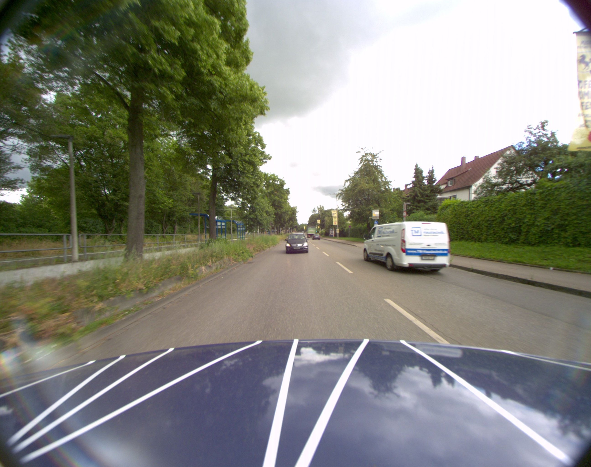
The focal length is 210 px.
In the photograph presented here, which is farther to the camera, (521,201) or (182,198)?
(182,198)

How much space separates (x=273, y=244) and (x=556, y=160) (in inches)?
860

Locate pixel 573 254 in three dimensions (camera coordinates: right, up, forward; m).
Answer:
(10.92, -0.73, 8.19)

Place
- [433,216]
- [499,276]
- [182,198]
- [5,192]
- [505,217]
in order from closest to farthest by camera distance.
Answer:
[499,276] → [505,217] → [5,192] → [433,216] → [182,198]

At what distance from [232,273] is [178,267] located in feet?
10.0

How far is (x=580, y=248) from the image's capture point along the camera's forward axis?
27.9 feet

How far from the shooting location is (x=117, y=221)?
2290 centimetres

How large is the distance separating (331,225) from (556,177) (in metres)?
46.5

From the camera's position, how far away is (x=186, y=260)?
755 centimetres

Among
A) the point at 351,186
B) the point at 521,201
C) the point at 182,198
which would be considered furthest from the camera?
the point at 182,198

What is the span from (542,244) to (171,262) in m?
15.7

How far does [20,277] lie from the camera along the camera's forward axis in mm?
5219

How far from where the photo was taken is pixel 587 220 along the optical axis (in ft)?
27.1

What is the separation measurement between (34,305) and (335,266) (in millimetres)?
8885

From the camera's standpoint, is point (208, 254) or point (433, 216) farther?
point (433, 216)

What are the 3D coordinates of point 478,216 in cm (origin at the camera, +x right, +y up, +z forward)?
(1166, 122, 1332)

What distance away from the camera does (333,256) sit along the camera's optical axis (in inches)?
555

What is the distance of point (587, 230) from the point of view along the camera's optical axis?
8.25m

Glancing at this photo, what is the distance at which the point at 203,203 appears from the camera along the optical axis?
42.1 meters

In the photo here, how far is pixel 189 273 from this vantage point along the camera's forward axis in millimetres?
6711

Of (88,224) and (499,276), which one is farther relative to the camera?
(88,224)

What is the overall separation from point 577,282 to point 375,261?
6.02 m

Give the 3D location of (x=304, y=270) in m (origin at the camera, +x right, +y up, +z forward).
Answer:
(0.34, -1.54, 9.35)
